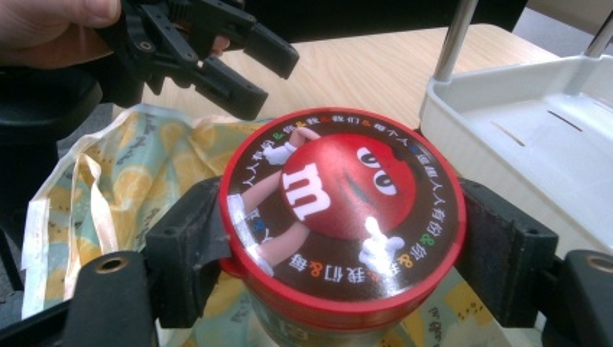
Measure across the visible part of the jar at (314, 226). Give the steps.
Real span: about 5.3 cm
Edges: (226, 226), (464, 226)
Span in pixels = 464 - 226 = 238 px
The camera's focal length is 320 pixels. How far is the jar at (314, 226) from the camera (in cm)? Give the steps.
Distance from the camera = focal length * real span / span in pixels = 320 * 5.3 / 238 = 7.1 cm
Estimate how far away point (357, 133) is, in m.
0.083
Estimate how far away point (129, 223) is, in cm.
15.7
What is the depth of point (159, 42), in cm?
18.4
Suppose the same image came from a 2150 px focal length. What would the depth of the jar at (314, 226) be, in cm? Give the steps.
Distance from the camera = focal length * real span / span in pixels = 2150 * 5.3 / 238 = 47.9 cm
